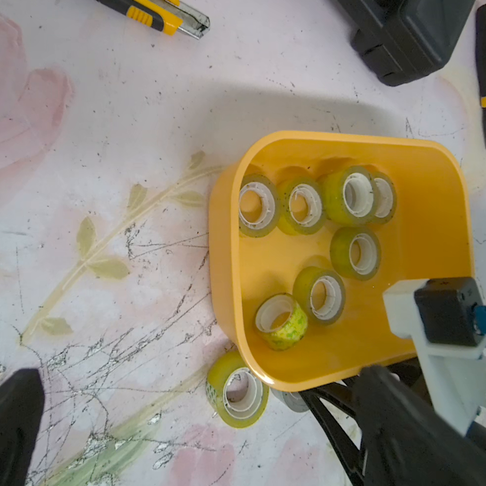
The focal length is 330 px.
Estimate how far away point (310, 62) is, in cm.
32.0
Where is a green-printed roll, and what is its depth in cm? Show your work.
Location: (316, 278)
Edge pixels: (295, 280), (344, 306)
Apparent span = √((344 − 295)² + (306 − 280)²) = 55 px
True span ≈ 5.0 cm
Distance from the camera = focal length × true span / apparent span = 330 × 5.0 / 55 = 30.0 cm
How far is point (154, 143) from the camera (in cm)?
25.8
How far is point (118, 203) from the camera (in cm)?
24.5
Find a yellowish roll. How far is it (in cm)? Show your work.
Location: (346, 185)
Edge pixels: (344, 170), (354, 226)
Apparent span = √((354 − 344)² + (226 − 170)²) = 57 px
True span ≈ 4.7 cm
Distance from the camera = focal length × true span / apparent span = 330 × 4.7 / 57 = 27.2 cm
